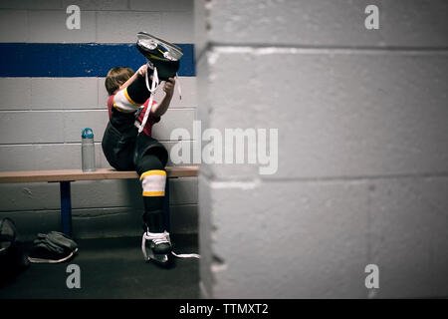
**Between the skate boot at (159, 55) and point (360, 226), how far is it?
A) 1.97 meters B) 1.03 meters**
B

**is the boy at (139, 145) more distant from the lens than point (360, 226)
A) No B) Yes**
B

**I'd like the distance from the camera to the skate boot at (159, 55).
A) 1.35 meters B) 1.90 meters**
B

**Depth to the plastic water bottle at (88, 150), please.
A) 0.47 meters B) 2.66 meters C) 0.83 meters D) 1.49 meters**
B

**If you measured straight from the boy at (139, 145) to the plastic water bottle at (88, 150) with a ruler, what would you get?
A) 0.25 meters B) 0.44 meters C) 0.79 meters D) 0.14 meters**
B

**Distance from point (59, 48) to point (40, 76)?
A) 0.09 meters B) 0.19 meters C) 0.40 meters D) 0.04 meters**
B

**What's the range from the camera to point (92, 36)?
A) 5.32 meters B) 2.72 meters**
B

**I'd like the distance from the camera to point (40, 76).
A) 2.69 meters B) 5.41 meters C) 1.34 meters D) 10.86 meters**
A

